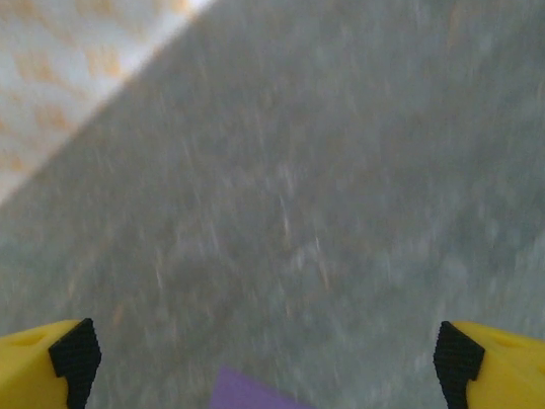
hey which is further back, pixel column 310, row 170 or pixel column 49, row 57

pixel column 49, row 57

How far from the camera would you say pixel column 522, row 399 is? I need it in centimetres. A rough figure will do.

around 7 centimetres

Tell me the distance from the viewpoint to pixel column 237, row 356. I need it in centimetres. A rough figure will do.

around 26 centimetres

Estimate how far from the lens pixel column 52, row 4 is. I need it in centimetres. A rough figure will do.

around 47 centimetres

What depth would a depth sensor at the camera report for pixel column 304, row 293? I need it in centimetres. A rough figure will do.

around 25 centimetres

